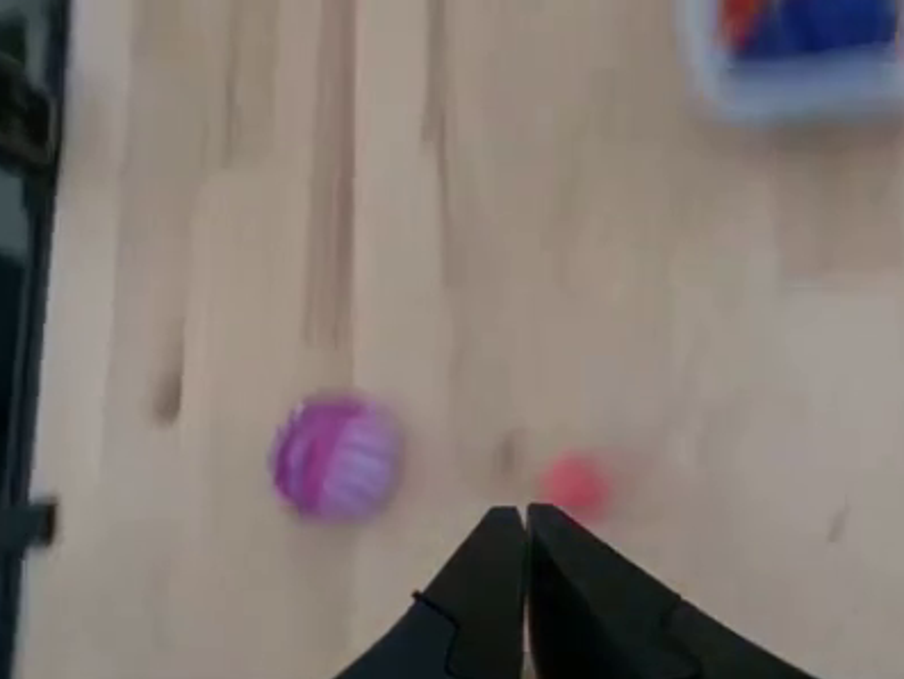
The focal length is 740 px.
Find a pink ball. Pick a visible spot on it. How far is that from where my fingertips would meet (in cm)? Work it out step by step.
Where the fingertips would meet: at (517, 535), depth ≈ 10.9 cm
Pink ball: at (340, 440), depth ≈ 29.6 cm
Ahead = object depth − fingertip depth = 29.6 − 10.9 = 18.7 cm
Right of the fingertips ≈ -5.3 cm
Down from the fingertips ≈ -0.6 cm
Distance = √(ahead² + right² + down²) = √(18.7² + (-5.3)² + (-0.6)²) = 19.4 cm
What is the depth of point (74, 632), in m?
0.365
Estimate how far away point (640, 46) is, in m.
0.329
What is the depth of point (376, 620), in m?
0.321
